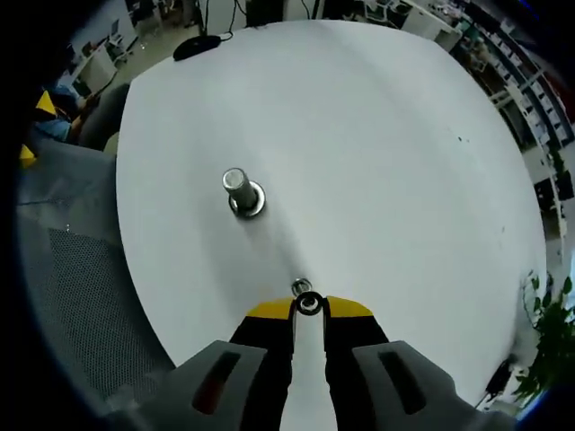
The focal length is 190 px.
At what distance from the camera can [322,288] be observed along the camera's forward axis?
18.2cm

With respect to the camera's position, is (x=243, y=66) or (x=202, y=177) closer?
(x=202, y=177)

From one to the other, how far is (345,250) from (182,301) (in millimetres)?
187

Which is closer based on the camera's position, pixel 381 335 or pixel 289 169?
pixel 381 335

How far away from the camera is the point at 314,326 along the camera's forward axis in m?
0.173

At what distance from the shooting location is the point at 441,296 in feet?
0.631

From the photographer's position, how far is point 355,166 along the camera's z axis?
215 millimetres

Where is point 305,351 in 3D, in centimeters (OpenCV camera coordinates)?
(0.4, 14.6, 16.5)

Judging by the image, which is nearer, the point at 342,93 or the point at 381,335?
the point at 381,335

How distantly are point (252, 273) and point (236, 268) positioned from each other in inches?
0.68

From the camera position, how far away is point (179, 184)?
0.620 feet

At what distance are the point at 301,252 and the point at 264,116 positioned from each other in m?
0.175

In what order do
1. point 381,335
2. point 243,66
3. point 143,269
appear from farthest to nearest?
1. point 243,66
2. point 143,269
3. point 381,335

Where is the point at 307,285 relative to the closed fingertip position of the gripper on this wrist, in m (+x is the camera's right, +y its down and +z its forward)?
(-0.006, 0.014, 0.051)

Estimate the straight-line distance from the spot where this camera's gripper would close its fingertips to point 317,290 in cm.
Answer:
5.8

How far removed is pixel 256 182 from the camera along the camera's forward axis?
0.650ft

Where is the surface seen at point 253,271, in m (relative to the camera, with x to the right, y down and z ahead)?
(-0.048, 0.056, 0.179)

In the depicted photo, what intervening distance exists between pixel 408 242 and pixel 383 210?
0.170ft

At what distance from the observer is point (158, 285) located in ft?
0.530

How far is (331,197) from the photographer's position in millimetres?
203

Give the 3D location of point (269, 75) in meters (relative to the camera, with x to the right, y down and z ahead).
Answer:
(-0.052, -0.220, 0.238)

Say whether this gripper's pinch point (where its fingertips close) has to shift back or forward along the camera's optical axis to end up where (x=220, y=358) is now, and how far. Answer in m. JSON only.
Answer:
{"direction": "back", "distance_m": 0.081}

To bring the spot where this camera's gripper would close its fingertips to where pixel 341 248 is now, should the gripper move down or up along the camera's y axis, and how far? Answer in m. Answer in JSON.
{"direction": "up", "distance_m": 0.021}

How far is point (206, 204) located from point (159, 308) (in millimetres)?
141

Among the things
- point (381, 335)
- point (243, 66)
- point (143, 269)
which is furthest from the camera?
point (243, 66)

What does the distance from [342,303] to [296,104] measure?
0.794 feet

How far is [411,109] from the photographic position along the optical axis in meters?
0.256
